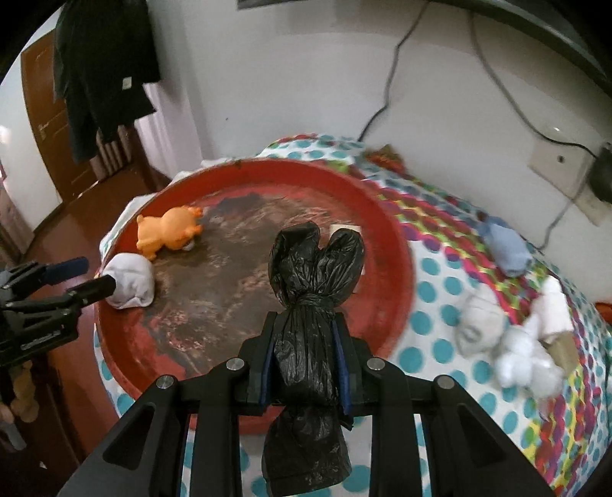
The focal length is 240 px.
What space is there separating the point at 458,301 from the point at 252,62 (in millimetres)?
617

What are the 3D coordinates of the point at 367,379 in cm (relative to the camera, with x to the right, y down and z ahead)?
(2.2, 4.1, 7.2)

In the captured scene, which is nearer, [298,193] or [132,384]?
[132,384]

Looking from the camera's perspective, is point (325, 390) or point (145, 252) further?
point (145, 252)

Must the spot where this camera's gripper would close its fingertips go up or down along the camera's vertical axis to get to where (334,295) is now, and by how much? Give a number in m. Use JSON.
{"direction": "up", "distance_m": 0.018}

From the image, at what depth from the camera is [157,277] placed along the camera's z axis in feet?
0.74

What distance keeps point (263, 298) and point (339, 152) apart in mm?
270

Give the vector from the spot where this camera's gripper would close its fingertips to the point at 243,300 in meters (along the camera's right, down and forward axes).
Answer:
(-0.058, 0.001, 0.082)

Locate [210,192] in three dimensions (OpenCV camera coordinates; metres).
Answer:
(-0.140, -0.100, 0.318)

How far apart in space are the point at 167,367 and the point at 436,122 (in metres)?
0.46

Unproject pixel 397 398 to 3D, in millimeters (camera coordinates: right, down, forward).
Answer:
(28, 41, 58)

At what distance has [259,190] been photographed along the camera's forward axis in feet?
1.05

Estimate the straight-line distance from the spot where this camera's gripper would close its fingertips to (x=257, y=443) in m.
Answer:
0.10

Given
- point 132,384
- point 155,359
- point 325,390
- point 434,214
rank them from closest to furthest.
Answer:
point 325,390, point 132,384, point 155,359, point 434,214

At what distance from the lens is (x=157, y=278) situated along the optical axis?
0.737 ft

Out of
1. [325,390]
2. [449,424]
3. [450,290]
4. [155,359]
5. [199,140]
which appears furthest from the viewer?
[199,140]

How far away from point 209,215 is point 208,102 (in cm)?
58.1

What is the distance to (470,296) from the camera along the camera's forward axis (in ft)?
0.63

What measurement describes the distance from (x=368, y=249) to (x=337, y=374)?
184 mm

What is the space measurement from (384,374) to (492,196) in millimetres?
372

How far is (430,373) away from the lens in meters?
0.16

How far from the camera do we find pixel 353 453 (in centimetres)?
12.6

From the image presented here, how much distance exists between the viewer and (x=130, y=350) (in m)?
0.17

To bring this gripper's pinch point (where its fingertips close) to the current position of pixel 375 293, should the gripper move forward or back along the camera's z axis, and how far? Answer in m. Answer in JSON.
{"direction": "forward", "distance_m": 0.085}

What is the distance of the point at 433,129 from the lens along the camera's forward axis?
0.29m

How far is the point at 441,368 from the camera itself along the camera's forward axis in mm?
165

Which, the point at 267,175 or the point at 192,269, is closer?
the point at 192,269
